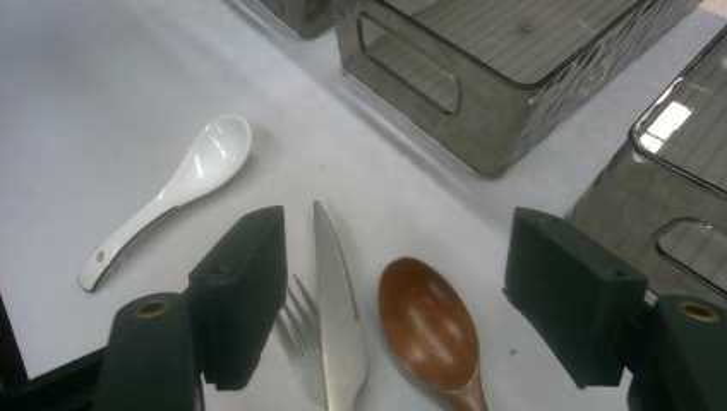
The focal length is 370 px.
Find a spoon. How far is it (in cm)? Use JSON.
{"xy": [218, 153], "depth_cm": 24.4}
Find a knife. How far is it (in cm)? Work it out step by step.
Location: (342, 334)
Edges: (320, 307), (356, 303)
Apparent span = sqrt((356 - 320)^2 + (307 - 303)^2) = 36 px
Real span: about 1.8 cm
Distance from the camera = focal length * real span / apparent span = 370 * 1.8 / 36 = 18.5 cm
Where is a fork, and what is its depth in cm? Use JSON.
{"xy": [299, 334], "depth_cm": 19.2}
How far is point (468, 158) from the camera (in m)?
0.23
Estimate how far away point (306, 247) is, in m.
0.22
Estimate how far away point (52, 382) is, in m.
0.06
